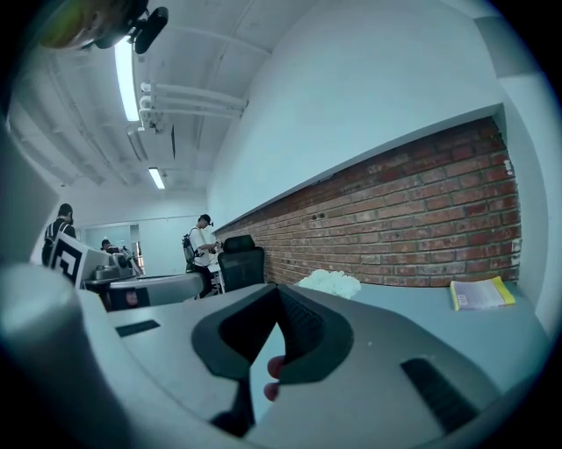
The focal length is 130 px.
nearer of the point at (x=268, y=244) and the point at (x=185, y=169)	point at (x=268, y=244)
3D distance between the point at (x=234, y=110) and the point at (x=378, y=140) (millimetres)	1846
distance the point at (x=185, y=169) to the point at (x=274, y=137) (millimetres)	3327
nearer to lens (the point at (x=378, y=140) / the point at (x=274, y=137))	point at (x=378, y=140)
the point at (x=234, y=110) range from camera (millimetres)	1436
the point at (x=331, y=188) z distance from camera (millimetres)	803
the point at (x=306, y=118) z distance from camera (millimetres)	715
